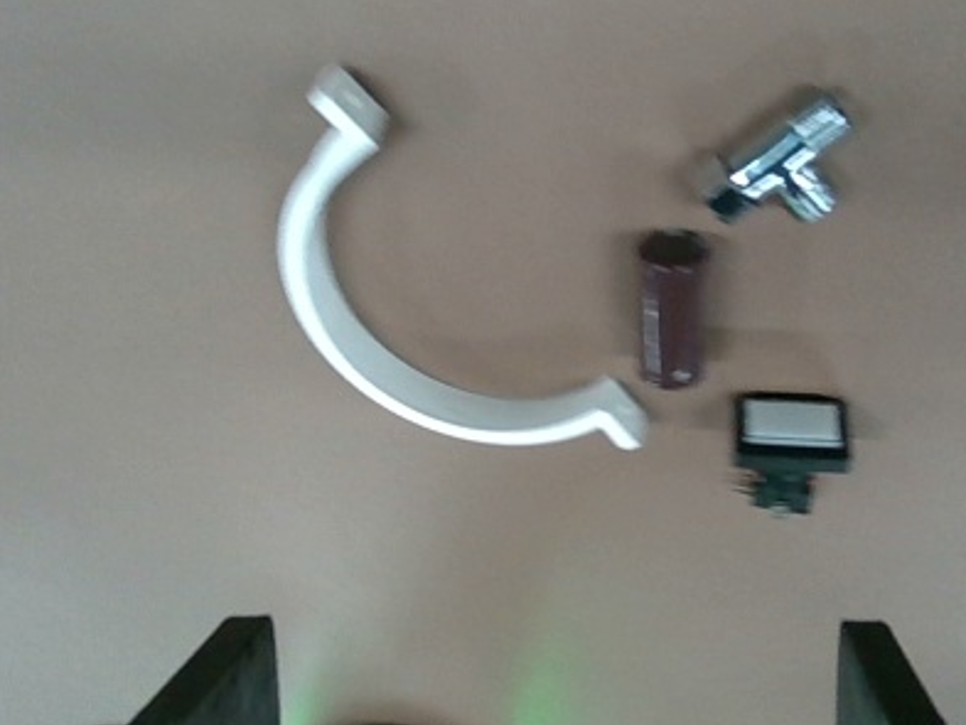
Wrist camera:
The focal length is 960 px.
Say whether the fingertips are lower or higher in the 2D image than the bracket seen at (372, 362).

lower

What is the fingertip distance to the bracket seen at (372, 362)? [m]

0.28 m

